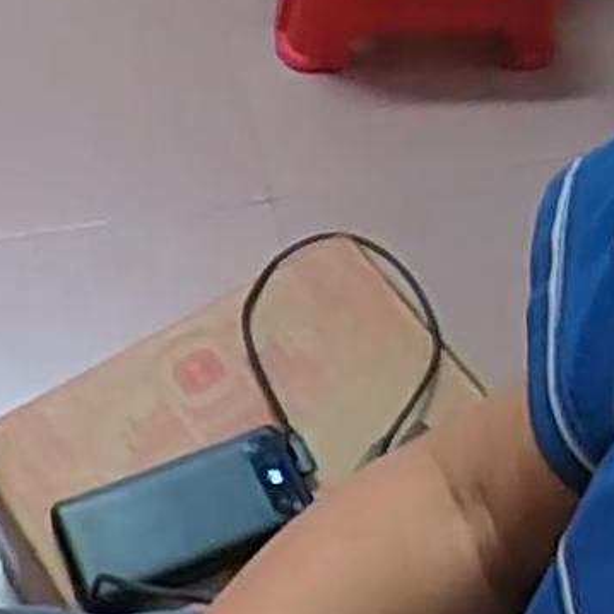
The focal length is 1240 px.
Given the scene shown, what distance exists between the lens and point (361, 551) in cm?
43.1

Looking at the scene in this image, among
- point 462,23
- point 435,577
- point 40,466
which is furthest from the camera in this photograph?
point 462,23

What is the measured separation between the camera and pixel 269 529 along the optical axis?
75.9cm

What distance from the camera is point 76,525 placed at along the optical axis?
747 millimetres

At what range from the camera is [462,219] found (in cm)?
119.5

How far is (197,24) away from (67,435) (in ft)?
2.472

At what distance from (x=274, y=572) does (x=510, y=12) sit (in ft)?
2.777

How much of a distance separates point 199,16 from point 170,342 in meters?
0.683

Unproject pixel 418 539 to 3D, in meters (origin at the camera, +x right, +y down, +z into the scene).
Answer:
(0.038, 0.079, 0.430)

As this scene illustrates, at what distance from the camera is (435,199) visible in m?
1.192

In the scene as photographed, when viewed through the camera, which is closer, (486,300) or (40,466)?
(40,466)

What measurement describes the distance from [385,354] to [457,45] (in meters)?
0.442

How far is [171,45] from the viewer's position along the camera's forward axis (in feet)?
4.700

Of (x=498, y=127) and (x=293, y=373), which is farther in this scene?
(x=498, y=127)

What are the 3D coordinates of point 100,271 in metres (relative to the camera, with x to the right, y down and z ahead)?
(-0.195, -0.034, 1.155)

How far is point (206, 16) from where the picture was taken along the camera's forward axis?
4.664ft

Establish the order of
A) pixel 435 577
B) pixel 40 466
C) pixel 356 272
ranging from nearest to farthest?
1. pixel 435 577
2. pixel 40 466
3. pixel 356 272

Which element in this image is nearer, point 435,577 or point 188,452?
point 435,577

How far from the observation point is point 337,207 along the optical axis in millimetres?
1179

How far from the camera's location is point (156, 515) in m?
0.756

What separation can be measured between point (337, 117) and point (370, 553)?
808 mm

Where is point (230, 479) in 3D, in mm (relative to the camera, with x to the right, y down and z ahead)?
(-48, 108, 777)

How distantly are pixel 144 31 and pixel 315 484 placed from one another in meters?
0.793
